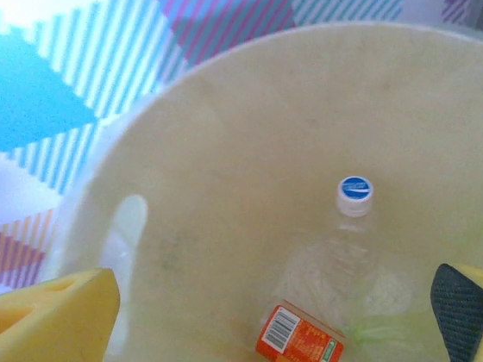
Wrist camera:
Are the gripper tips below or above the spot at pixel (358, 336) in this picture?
above
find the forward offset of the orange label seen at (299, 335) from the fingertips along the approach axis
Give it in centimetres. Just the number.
15.4
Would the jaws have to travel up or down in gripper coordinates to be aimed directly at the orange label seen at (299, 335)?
down
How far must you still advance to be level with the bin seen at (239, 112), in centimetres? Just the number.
16.2
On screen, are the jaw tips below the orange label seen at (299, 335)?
no
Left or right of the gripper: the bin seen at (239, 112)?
left
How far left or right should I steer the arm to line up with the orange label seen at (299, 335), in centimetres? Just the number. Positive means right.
2.8
